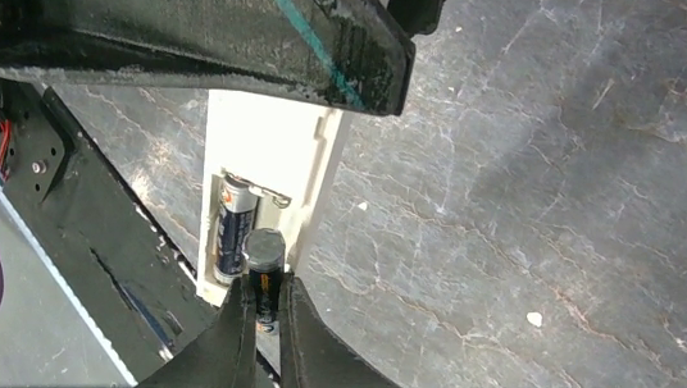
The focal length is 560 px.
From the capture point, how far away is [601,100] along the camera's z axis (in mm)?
238

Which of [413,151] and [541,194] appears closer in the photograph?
[541,194]

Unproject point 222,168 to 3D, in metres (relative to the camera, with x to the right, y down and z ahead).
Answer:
(-0.029, -0.006, 0.130)

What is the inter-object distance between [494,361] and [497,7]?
165mm

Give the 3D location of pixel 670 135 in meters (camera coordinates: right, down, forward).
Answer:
(0.125, -0.022, 0.230)

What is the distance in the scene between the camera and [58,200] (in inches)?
16.27

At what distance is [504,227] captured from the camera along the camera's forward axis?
265 millimetres

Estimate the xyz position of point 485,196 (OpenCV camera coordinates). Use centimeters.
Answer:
(6.4, 0.2, 26.6)

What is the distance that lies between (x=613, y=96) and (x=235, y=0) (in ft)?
0.628

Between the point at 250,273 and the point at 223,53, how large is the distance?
55 mm

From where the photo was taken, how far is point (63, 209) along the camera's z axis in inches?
16.26

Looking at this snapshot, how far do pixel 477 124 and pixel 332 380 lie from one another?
202 mm

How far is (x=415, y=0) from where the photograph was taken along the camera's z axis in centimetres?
11.5

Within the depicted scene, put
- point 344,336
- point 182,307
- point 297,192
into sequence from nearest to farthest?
point 297,192
point 344,336
point 182,307

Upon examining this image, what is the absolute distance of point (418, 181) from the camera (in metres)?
0.280

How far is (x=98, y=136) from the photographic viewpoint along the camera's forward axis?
38.4cm

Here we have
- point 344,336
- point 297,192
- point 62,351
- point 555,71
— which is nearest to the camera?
point 297,192

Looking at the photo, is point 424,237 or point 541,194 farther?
point 424,237

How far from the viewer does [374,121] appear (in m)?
0.284

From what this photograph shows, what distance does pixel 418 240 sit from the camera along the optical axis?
28.5 centimetres

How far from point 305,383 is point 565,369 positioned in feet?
0.732

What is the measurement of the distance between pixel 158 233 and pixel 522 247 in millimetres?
236

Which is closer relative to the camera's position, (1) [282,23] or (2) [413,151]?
(1) [282,23]
